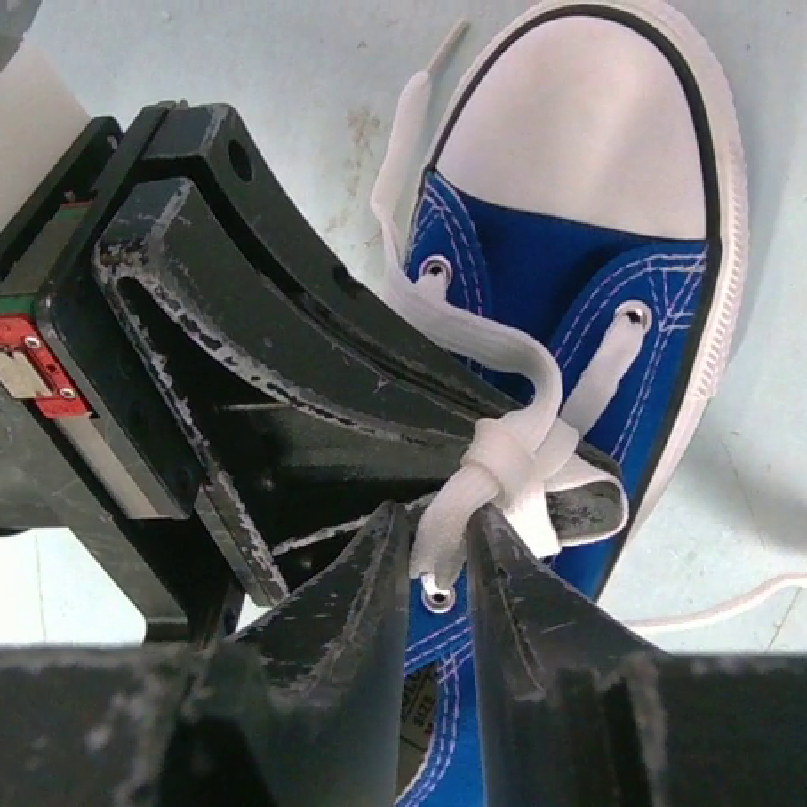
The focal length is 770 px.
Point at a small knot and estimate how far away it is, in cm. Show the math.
Position in the image: (496, 452)
Edge pixels: (474, 435), (527, 483)
Size in pixels = √((527 − 474)² + (483 − 435)²) = 72 px
Real size ≈ 1.4 cm
Distance from the camera = focal length × real size / size in pixels = 770 × 1.4 / 72 = 15.0 cm
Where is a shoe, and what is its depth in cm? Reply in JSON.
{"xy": [575, 244], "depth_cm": 18.3}
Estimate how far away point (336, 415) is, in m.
0.14
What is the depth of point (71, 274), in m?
0.11
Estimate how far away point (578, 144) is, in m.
0.18
